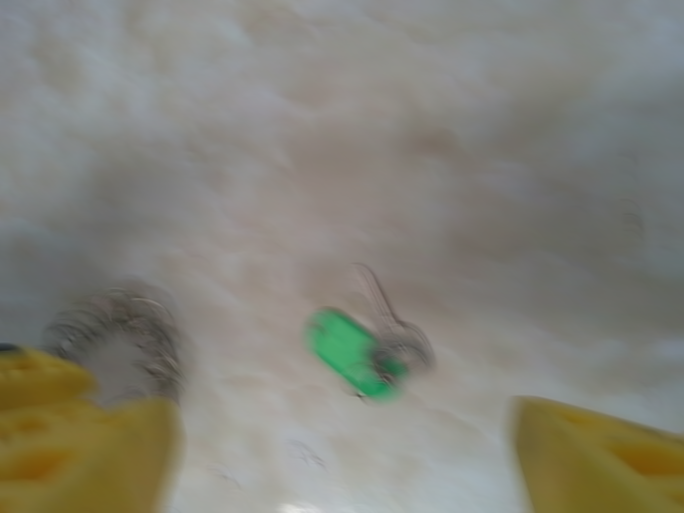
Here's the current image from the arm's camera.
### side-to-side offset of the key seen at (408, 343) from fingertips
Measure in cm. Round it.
In the left-right direction, the key seen at (408, 343) is displaced from the claw by 3 cm to the right.

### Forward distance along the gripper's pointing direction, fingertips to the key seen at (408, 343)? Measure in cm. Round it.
Ignoring sideways offset, the key seen at (408, 343) is ahead of the fingertips along the tool axis by 8 cm.

